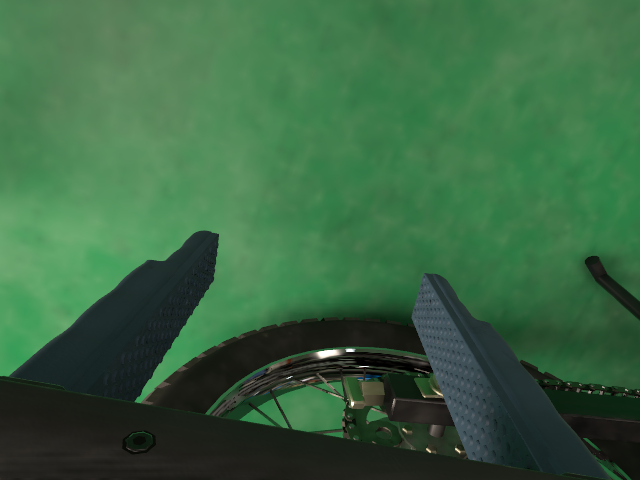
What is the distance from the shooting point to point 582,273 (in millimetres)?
730

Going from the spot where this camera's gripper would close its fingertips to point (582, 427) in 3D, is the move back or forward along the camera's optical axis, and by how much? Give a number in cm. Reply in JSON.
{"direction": "forward", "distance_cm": 17.8}

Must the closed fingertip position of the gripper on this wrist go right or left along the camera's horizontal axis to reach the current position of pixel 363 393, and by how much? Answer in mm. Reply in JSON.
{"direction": "right", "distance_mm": 37}

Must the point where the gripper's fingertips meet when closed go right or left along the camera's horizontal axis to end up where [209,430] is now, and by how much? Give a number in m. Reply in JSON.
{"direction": "left", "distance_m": 0.017}

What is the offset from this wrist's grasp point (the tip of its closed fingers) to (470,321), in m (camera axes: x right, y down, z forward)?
(0.055, 0.012, -0.048)

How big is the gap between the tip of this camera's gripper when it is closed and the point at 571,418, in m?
0.311

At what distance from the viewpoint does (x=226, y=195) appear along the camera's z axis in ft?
1.992

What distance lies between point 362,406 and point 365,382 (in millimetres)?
20

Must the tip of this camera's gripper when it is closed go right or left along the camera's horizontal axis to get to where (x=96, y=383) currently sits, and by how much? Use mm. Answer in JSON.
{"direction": "left", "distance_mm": 47}

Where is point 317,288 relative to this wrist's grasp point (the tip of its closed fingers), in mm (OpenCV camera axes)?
(-3, 57, 465)

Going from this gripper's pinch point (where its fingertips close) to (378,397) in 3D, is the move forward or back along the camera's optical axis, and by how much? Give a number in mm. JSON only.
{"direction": "forward", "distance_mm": 162}

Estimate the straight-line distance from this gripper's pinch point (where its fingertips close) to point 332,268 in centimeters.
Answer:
45.9

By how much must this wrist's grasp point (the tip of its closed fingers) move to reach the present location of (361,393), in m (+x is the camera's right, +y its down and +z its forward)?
(0.036, 0.111, 0.162)

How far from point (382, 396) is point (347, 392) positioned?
0.097ft

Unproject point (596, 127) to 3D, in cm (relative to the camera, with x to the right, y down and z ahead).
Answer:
(40.6, -16.5, 64.9)

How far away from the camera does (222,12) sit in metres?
0.534

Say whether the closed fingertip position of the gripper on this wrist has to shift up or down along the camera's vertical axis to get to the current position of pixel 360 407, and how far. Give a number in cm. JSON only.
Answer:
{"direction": "down", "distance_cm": 12.0}

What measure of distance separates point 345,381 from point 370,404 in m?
0.029

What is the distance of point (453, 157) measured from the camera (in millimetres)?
634

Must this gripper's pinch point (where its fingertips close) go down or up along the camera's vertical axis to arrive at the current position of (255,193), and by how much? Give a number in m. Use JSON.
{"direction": "up", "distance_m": 0.082}
